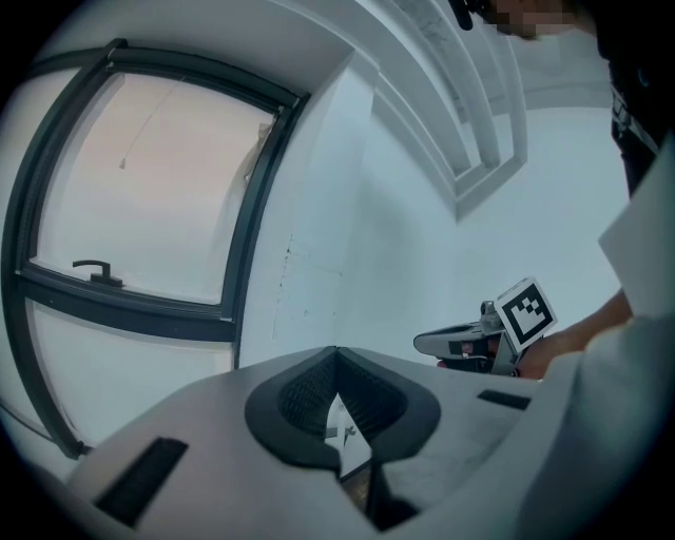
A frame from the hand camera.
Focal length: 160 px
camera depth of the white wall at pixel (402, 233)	0.467 m
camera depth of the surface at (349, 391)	0.086 m
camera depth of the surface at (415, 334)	0.583 m
